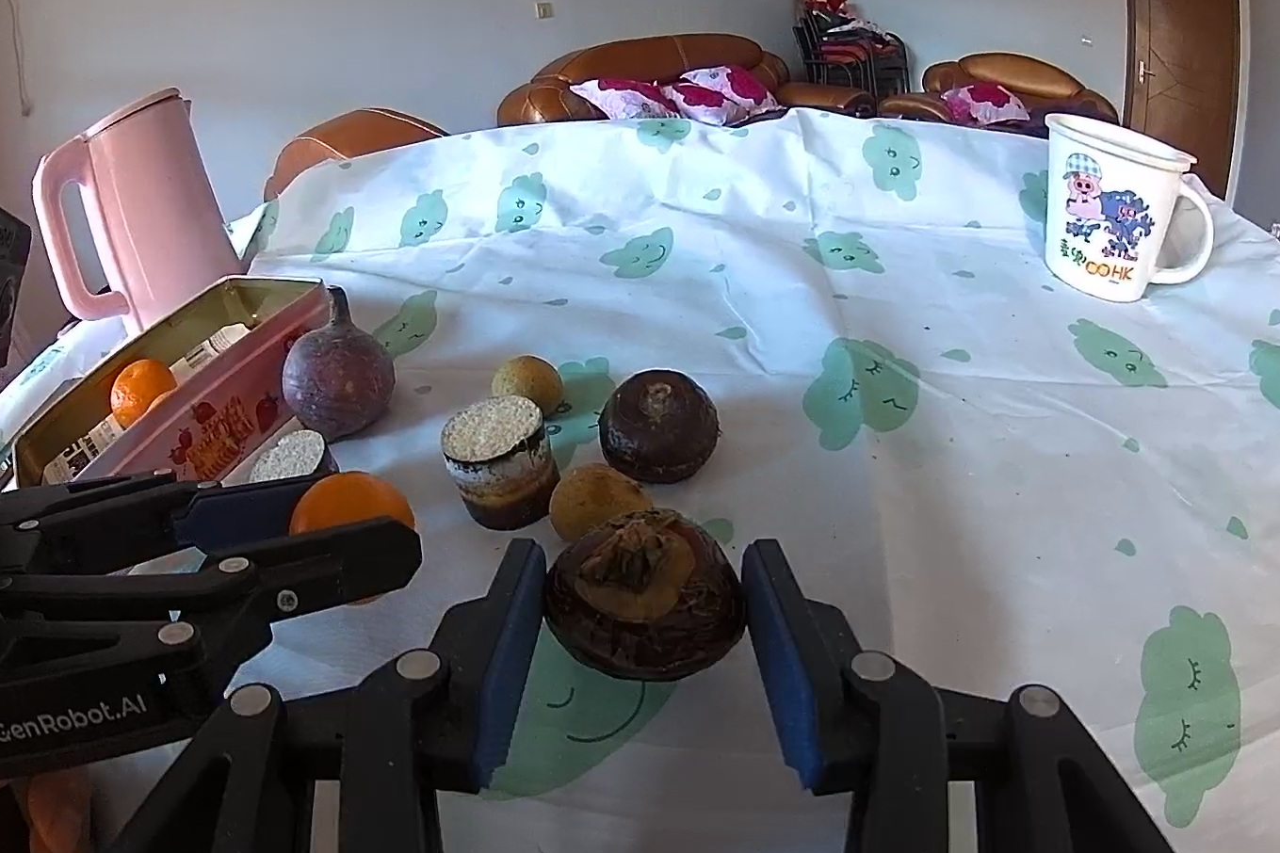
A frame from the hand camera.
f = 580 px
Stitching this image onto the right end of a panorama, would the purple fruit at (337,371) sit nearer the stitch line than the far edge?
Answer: Yes
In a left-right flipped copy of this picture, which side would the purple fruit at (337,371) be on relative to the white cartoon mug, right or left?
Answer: Right
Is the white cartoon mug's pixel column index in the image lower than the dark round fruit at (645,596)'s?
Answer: No
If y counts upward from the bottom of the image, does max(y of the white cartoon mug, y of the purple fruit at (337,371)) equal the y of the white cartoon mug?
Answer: Yes
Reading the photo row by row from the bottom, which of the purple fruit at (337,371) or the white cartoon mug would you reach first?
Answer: The purple fruit
